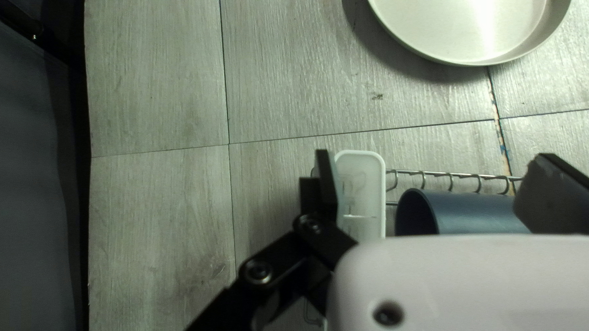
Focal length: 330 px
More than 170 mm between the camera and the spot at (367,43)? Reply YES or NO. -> YES
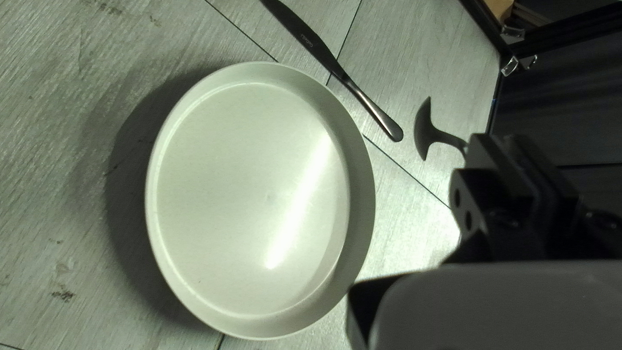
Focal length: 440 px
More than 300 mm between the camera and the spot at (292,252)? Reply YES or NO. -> YES
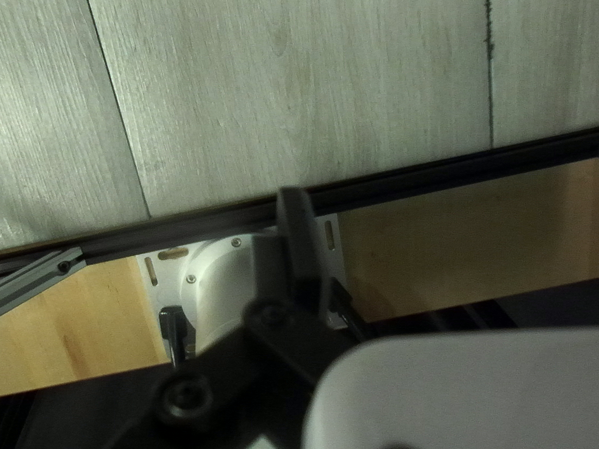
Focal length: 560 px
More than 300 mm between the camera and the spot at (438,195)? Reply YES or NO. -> YES
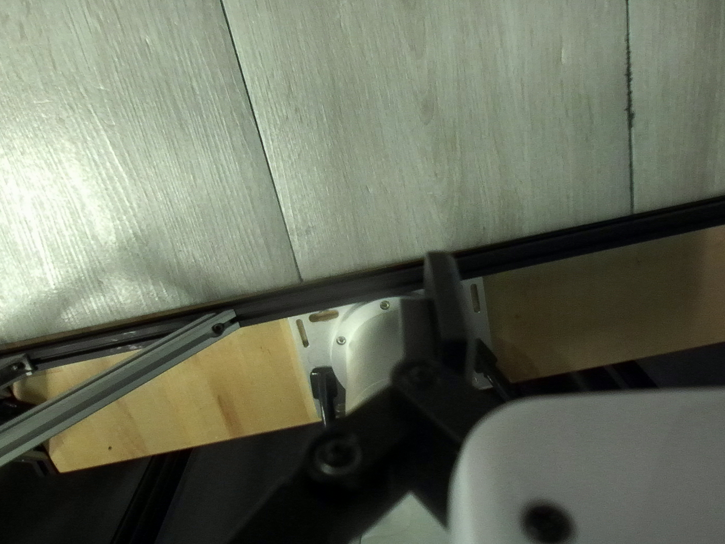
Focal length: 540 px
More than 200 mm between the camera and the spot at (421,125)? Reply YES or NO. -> YES
